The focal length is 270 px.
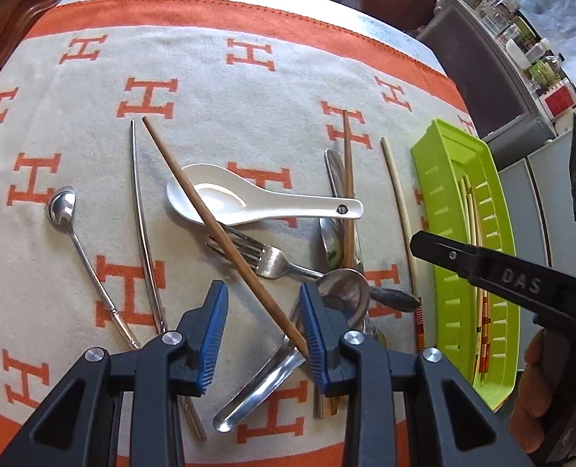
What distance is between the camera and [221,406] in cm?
13.7

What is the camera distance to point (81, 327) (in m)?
0.118

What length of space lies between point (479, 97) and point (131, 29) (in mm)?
883

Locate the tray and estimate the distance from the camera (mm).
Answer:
[440, 168], 210 mm

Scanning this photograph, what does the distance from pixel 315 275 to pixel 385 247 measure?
0.231ft

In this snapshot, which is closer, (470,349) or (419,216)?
(470,349)

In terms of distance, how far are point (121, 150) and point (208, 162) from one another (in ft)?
0.210

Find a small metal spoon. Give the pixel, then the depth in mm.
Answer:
[68, 220], 128 mm

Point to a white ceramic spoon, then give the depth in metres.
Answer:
[254,202], 0.168 metres

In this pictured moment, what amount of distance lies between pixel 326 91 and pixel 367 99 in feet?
0.165

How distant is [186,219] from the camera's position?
145mm

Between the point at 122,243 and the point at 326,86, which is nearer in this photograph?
the point at 122,243

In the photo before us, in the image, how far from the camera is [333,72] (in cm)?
24.1

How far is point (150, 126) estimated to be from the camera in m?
0.154

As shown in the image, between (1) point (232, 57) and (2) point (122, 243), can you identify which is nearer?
(2) point (122, 243)

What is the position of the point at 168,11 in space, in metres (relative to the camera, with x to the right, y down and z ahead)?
(-0.127, -0.244, 0.194)

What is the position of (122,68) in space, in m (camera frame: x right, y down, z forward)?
(-0.140, -0.141, 0.163)

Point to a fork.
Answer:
(266,258)

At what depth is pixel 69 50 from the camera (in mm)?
146

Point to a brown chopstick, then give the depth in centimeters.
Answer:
(224, 238), 14.3 centimeters

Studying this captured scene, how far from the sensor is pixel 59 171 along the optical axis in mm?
131

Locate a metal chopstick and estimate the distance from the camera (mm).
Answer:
(141, 228), 145 mm

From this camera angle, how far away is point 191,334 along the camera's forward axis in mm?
80
